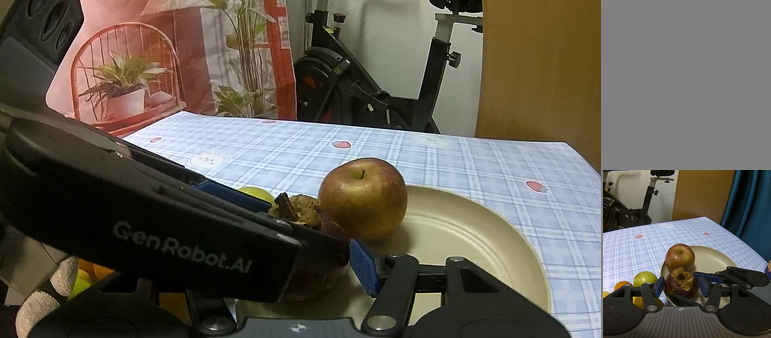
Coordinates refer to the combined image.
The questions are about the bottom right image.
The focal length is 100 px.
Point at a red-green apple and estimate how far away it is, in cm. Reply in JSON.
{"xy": [680, 257], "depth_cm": 18.7}
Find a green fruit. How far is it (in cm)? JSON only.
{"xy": [645, 278], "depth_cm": 15.6}
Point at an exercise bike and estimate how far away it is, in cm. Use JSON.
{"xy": [623, 209], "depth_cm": 63.7}
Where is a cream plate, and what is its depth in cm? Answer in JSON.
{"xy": [716, 258], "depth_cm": 26.2}
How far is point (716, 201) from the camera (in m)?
0.49
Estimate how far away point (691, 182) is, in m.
0.43
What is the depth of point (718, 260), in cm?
25.9
